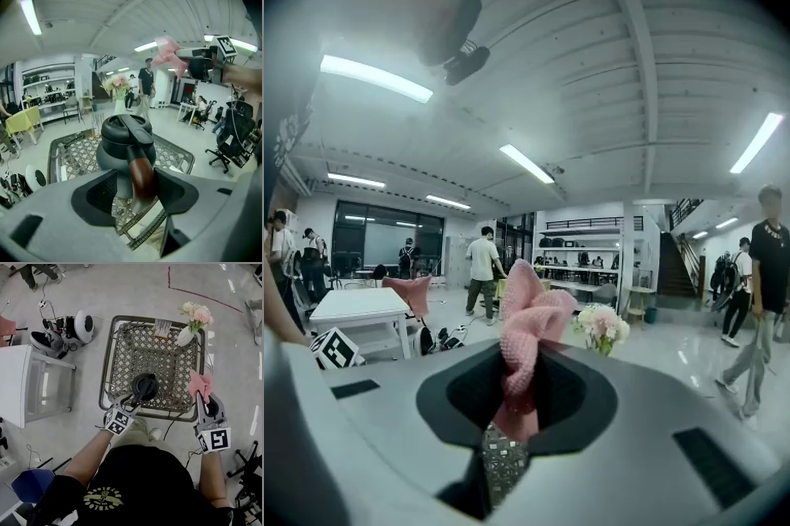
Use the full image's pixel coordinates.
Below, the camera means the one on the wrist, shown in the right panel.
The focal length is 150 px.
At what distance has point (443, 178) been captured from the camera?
114.40 inches

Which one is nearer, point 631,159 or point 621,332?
point 621,332

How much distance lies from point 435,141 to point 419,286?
211.4 centimetres

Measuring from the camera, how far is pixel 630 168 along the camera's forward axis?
7.136ft

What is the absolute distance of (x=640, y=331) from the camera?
87.45 inches

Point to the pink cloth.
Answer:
(527, 308)

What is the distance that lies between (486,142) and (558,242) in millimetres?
2371

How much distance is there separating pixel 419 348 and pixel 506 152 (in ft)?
7.861

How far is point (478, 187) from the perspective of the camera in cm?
342.6

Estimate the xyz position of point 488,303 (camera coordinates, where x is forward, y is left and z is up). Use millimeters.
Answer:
(2618, 662, -704)

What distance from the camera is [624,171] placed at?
2.298m

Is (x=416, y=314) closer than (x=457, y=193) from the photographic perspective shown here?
Yes

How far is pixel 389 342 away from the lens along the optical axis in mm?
745

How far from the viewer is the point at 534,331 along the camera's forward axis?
8.7 centimetres

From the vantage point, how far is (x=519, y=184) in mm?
3257

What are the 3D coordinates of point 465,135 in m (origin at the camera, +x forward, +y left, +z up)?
(1.726, 0.852, 1.798)

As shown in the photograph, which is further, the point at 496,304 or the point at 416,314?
the point at 496,304

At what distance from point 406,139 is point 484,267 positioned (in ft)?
7.848
